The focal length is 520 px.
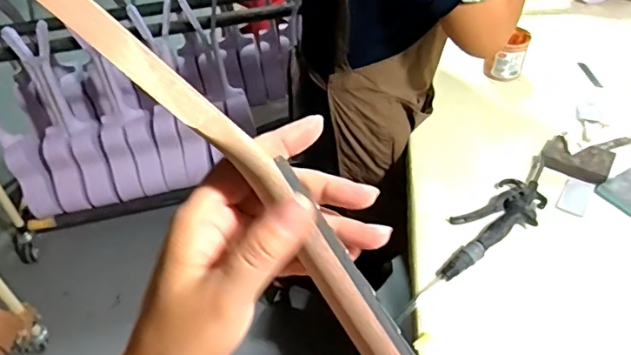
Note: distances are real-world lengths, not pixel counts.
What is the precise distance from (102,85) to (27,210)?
0.47 metres

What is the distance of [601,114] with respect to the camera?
97.5 centimetres

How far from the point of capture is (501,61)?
1.06 m

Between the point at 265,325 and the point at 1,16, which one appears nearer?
the point at 265,325

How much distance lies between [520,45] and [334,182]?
934 mm

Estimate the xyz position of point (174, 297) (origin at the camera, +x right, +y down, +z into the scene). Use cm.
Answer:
(-6.0, 5.0, 22.0)

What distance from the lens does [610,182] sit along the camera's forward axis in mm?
841

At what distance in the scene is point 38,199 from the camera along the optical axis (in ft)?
5.38

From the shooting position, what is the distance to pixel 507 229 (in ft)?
2.54

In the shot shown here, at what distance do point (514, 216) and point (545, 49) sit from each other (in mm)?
538

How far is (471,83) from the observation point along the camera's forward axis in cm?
109.6

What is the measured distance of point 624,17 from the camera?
125.0 cm

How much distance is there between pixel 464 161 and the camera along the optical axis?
0.93 m

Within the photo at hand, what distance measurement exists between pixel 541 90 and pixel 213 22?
94.4 cm

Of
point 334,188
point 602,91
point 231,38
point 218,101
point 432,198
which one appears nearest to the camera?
point 334,188

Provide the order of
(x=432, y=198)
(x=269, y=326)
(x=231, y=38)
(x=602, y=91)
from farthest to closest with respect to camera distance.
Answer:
(x=231, y=38) → (x=269, y=326) → (x=602, y=91) → (x=432, y=198)

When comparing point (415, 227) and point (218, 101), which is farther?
point (218, 101)

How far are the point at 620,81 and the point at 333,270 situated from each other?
1060 millimetres

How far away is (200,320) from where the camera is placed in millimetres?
216

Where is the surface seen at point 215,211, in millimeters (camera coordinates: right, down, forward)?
(-44, 15, 230)

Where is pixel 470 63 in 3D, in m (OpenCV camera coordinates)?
(0.337, -0.247, 1.133)

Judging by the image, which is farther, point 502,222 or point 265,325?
point 265,325
